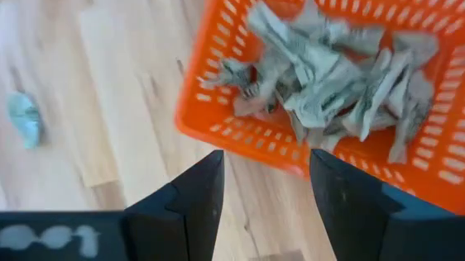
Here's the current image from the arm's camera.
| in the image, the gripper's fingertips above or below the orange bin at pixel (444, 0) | below |
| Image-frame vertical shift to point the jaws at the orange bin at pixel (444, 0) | up |
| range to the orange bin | 13.5 cm |
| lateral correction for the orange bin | right |
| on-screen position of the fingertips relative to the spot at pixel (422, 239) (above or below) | above |
